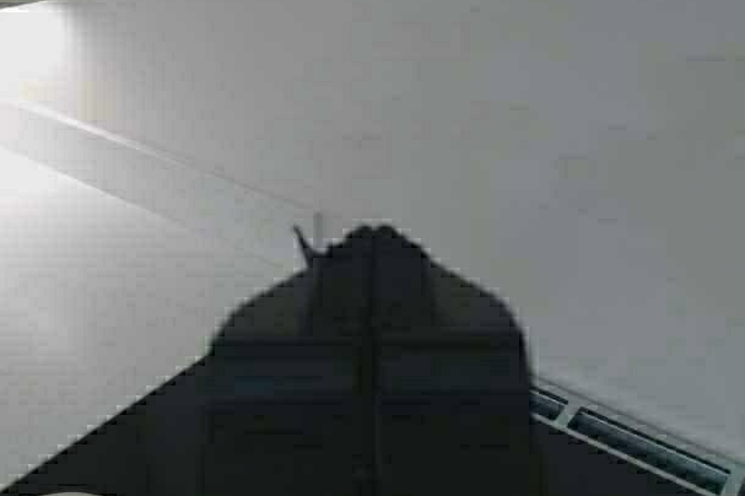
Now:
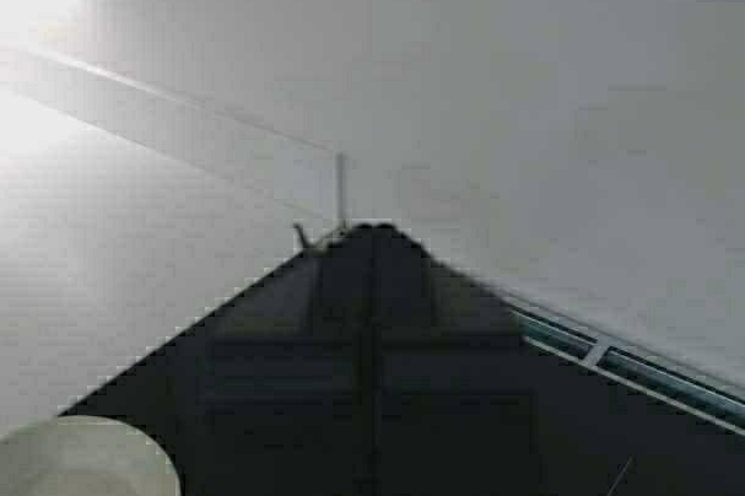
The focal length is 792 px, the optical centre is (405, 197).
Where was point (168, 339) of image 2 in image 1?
[143, 396]
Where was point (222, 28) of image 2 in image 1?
[206, 92]
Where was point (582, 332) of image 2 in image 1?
[552, 391]
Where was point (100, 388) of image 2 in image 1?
[69, 447]
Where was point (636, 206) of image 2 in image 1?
[599, 269]
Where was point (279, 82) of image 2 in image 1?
[259, 145]
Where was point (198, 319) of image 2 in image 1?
[173, 377]
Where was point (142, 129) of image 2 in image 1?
[126, 187]
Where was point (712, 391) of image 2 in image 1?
[673, 449]
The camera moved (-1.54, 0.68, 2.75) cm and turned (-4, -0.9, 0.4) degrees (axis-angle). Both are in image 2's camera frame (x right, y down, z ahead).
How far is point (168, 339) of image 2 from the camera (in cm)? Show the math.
In image 1: (143, 396)
Lens distortion: small
With the camera's turn undone = (143, 396) rotated by (4, 0.9, -0.4) degrees = (162, 339)
Shift in x = 162 − 168 = -6 px, too small to triangulate
Depth ≈ 78.7 cm
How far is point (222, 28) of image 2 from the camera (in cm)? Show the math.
In image 1: (206, 92)
Lens distortion: small
With the camera's turn undone = (206, 92) rotated by (4, 0.9, -0.4) degrees = (216, 37)
Shift in y = 37 − 28 = 9 px, too small to triangulate
Depth ≈ 97.2 cm
